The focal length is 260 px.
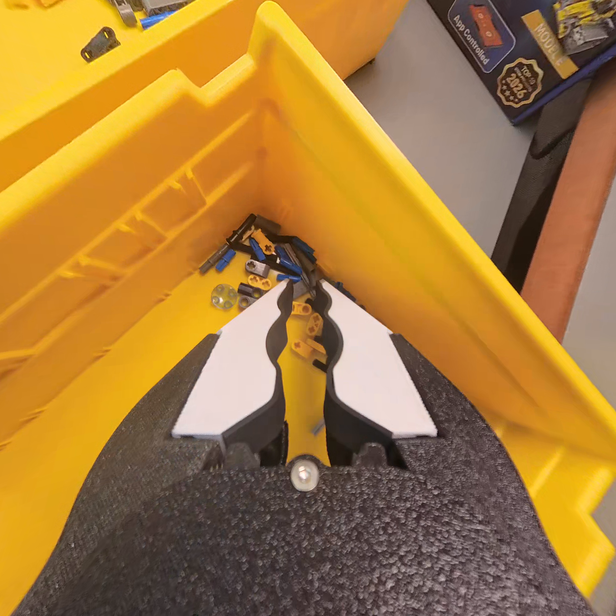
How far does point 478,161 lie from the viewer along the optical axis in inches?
8.06

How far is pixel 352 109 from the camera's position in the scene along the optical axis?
0.077 m

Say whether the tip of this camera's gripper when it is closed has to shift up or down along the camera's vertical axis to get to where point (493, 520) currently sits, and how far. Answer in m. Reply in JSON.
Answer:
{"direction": "down", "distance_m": 0.054}

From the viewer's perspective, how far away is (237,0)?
73 millimetres

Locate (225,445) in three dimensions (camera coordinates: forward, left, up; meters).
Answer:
(0.062, 0.020, -0.033)

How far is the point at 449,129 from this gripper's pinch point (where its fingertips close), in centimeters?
17.3

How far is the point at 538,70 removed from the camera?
176mm

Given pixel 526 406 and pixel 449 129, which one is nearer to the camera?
pixel 526 406

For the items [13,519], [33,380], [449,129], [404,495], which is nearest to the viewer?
[404,495]

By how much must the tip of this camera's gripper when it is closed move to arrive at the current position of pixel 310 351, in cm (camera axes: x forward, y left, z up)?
(1.9, -0.2, -4.4)

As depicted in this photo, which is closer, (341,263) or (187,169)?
(187,169)

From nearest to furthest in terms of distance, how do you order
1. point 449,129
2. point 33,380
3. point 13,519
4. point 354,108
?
point 354,108 < point 33,380 < point 13,519 < point 449,129

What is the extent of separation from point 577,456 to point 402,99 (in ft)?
0.792

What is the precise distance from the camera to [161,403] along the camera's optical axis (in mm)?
70

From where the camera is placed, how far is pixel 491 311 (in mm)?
95

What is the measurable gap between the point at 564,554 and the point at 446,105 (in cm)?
27.1

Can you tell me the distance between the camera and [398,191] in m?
0.084

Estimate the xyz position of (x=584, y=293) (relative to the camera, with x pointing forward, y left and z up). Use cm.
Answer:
(14.5, -15.5, 0.8)

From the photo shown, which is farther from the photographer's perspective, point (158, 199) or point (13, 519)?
point (13, 519)

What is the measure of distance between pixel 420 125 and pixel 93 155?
0.216 meters

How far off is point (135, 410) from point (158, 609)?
0.043m

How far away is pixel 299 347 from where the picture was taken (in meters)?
0.171

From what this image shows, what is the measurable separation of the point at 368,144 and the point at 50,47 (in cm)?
20.1

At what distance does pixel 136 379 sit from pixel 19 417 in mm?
50

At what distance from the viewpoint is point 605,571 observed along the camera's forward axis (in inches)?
5.82

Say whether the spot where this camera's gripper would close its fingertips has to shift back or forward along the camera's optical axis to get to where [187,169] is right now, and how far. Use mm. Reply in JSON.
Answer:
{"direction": "back", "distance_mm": 60}

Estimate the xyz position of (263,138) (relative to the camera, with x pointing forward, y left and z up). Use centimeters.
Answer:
(11.4, 2.0, 7.5)
